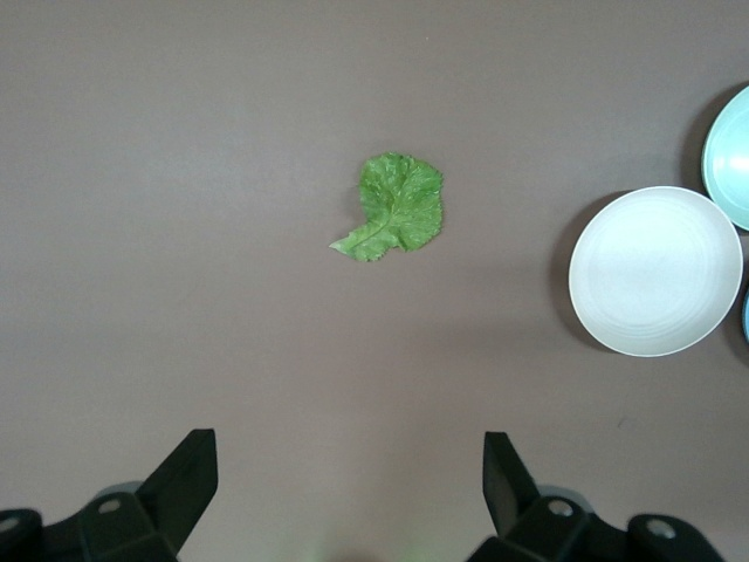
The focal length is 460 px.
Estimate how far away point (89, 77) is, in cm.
58.6
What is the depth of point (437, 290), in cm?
62.5
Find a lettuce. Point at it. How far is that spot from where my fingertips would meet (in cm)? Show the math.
Where the fingertips would meet: at (349, 457), depth ≈ 16.4 cm
Lettuce: at (394, 207), depth ≈ 59.6 cm
Forward = object depth - fingertip depth = 59.6 - 16.4 = 43.2 cm
Right of the fingertips ≈ 3.2 cm
Down from the fingertips ≈ -16.5 cm
Straight-line distance = √(forward² + right² + down²) = √(43.2² + 3.2² + (-16.5)²) = 46.4 cm
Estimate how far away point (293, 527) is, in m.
0.687
